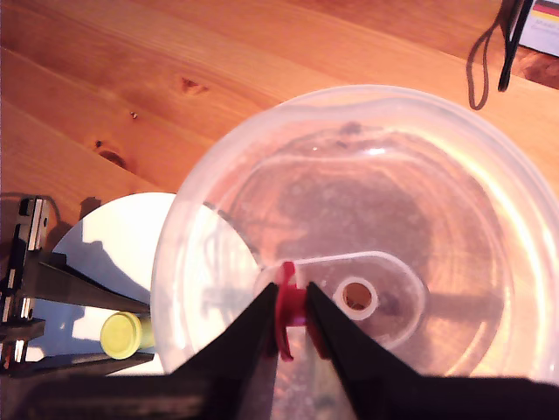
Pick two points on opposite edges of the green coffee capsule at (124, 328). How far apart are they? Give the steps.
True size ≈ 2.9 cm
Endpoints: (122, 312), (129, 356)
Size in the image = √((129 - 122)² + (356 - 312)²) = 45 px
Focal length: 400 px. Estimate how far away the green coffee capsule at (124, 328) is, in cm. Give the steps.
Depth = focal length × true size / size in the image = 400 × 2.9 / 45 = 25.8 cm
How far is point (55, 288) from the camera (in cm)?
25.1
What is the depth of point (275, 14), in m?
0.34
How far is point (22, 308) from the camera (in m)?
0.26
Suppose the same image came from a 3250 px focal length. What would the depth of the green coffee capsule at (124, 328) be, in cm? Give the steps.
Depth = focal length × true size / size in the image = 3250 × 2.9 / 45 = 209.4 cm
